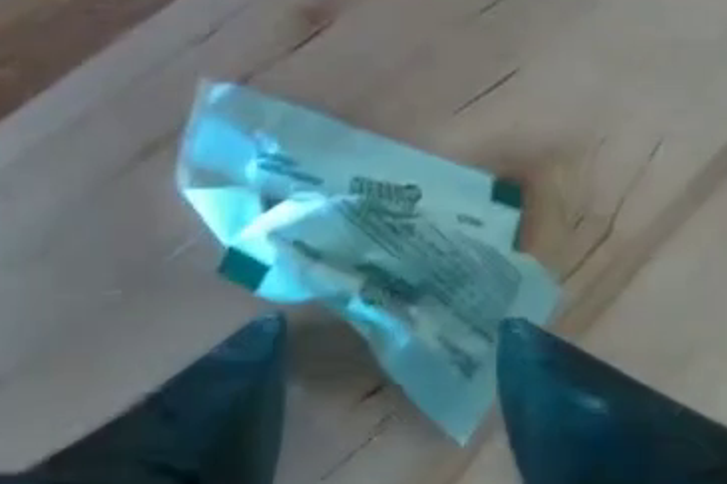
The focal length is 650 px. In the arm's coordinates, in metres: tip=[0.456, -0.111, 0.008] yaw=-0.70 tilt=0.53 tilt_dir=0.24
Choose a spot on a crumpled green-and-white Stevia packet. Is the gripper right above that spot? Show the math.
Crumpled green-and-white Stevia packet: pixel (367, 253)
Going straight down, the gripper lands at: (401, 352)
Error right in the image: about -0.009 m
Error up in the image: about 0.016 m
Image right, in the arm's axes = (cos(yaw), sin(yaw)) = (cos(-0.70), sin(-0.70)) = (0.765, -0.644)
Image up, in the arm's axes = (-sin(yaw), cos(yaw)) = (0.644, 0.765)
Move = error right * image right + error up * image up = -0.009 * (0.765, -0.644) + 0.016 * (0.644, 0.765) = (0.003, 0.018) m
Target = tip + move = (0.456, -0.111) + (0.003, 0.018) = (0.459, -0.093) m
Length of the move = sqrt(0.003^2 + 0.018^2) = 0.018 m
Lined up (within 0.02 m)? 0.018 < 0.02, so yes
